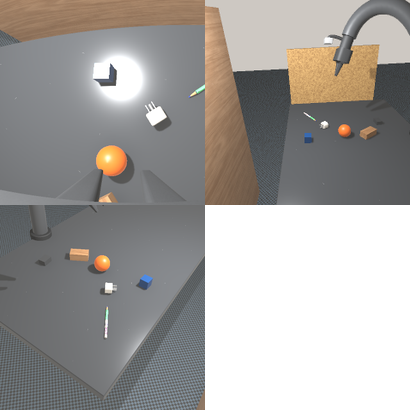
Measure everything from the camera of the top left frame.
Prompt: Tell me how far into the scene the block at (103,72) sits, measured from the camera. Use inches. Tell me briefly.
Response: The depth of the block at (103,72) is 15.4 in.

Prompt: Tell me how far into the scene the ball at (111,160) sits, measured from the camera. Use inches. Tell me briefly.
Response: The depth of the ball at (111,160) is 13.5 in.

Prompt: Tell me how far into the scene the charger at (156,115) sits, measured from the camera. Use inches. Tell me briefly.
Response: The depth of the charger at (156,115) is 13.9 in.

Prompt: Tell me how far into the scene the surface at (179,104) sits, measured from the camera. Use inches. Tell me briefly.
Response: The depth of the surface at (179,104) is 14.6 in.

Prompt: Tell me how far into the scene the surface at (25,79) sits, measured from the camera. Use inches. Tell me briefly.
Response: The depth of the surface at (25,79) is 19.3 in.

